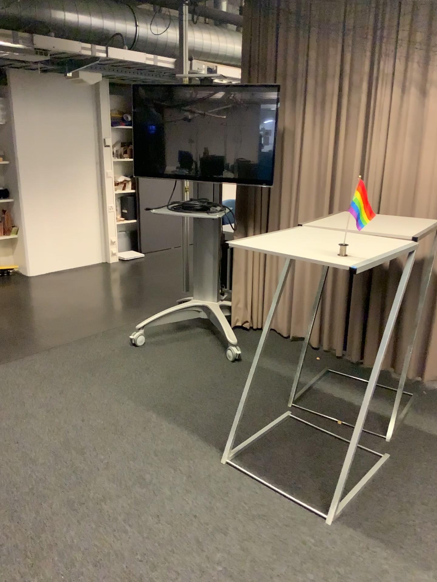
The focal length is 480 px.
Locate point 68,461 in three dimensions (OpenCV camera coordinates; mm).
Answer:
(-719, 853, 2330)

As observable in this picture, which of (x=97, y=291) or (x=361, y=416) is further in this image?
(x=97, y=291)

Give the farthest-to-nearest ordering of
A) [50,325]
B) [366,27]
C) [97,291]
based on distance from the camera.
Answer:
1. [97,291]
2. [50,325]
3. [366,27]

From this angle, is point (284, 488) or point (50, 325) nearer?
point (284, 488)

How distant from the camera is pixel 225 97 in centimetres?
332

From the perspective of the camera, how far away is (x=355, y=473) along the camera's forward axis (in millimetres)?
2279

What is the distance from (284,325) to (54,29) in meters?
2.94

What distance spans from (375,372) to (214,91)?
2272 millimetres

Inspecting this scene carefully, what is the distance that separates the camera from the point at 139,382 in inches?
123

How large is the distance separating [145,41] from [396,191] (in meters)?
2.54

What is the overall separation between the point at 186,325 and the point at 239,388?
1.08 metres

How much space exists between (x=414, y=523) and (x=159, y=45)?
158 inches

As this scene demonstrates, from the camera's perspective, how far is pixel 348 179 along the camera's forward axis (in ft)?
10.6

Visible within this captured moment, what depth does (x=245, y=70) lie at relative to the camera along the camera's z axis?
3.67 m

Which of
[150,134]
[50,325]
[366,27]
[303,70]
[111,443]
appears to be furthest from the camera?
[50,325]

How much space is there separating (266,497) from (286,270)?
1.90 metres

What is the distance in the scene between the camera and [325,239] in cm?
210

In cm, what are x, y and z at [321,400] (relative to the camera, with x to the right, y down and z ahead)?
(63, 70, 293)

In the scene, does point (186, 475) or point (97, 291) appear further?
point (97, 291)

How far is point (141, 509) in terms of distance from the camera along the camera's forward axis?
204cm

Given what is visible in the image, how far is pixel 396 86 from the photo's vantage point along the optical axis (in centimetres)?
287

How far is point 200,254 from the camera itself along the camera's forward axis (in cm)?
386

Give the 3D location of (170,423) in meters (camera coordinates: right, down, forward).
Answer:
(-0.26, 0.76, 2.67)
